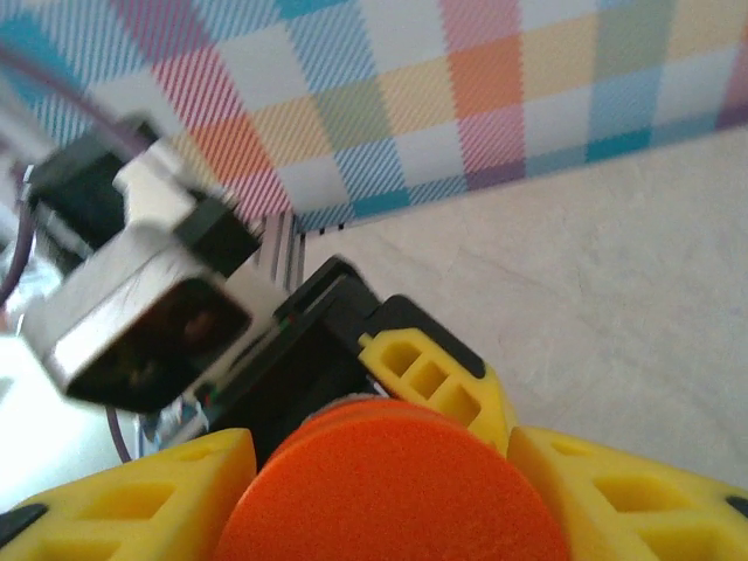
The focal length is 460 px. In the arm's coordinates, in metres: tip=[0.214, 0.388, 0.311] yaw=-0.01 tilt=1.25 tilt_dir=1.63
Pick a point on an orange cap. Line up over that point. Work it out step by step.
Orange cap: at (390, 491)
Going straight down, the gripper lands: below the picture
Gap right in the picture ≈ 0.006 m
Gap up in the picture ≈ -0.015 m (as if seen from straight overhead; perspective puts the point's pixel above the landing spot)
Picture right, in the arm's axes = (cos(yaw), sin(yaw)) = (cos(-0.01), sin(-0.01)) = (1.000, -0.010)
Picture up, in the arm's axes = (-sin(yaw), cos(yaw)) = (0.010, 1.000)
Move = gap right × picture right + gap up × picture up = 0.006 × (1.000, -0.010) + (-0.015) × (0.010, 1.000) = (0.006, -0.015) m
Goal = tip + move = (0.214, 0.388) + (0.006, -0.015) = (0.220, 0.373) m
Distance to move = √(0.006² + (-0.015)²) = 0.016 m
Lined up before the move (within 0.02 m)? 0.016 < 0.02, so yes
